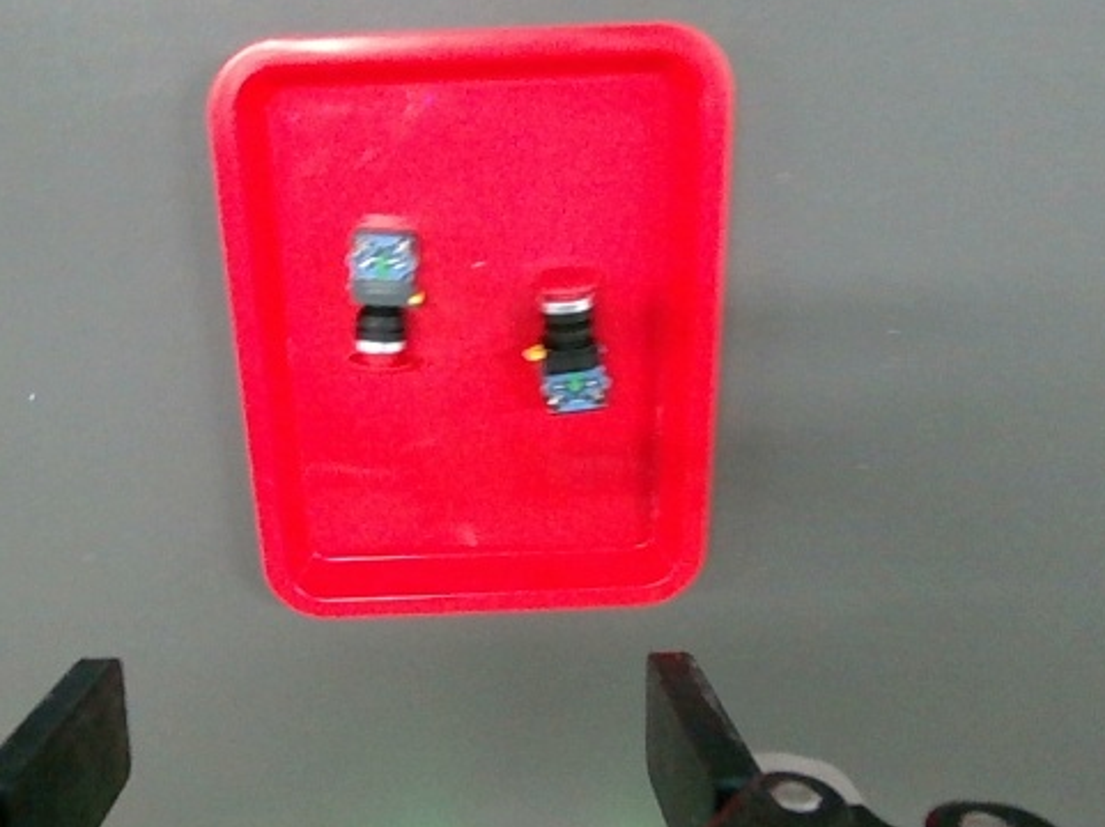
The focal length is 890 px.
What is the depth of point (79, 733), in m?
0.132
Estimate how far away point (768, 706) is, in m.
0.602
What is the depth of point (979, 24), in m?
0.465
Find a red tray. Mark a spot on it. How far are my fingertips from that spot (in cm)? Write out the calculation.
Where the fingertips would meet: pixel (389, 714), depth ≈ 16.4 cm
Red tray: pixel (421, 488), depth ≈ 55.0 cm
Forward = object depth − fingertip depth = 55.0 − 16.4 = 38.6 cm
Right of the fingertips ≈ -0.5 cm
Down from the fingertips ≈ 0.6 cm
Straight-line distance = √(forward² + right² + down²) = √(38.6² + (-0.5)² + 0.6²) = 38.6 cm
